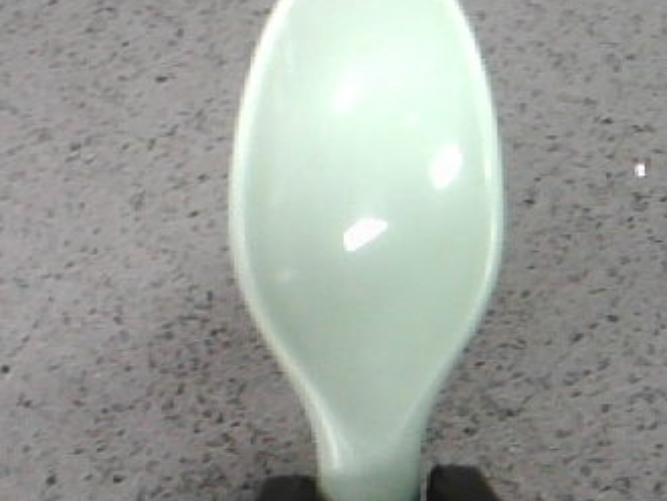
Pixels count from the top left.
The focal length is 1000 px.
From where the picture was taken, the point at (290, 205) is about 122 mm away.
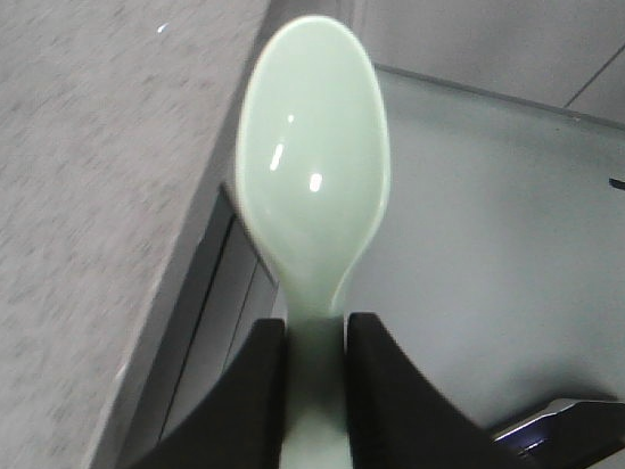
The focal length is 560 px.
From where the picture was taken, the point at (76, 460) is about 265 mm away.
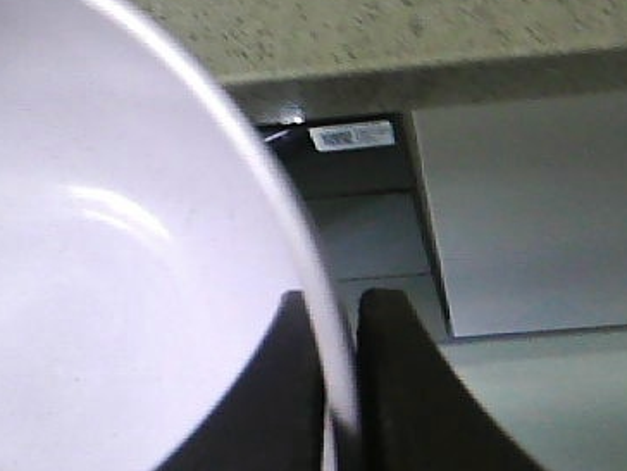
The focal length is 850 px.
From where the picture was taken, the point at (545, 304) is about 836 mm away.
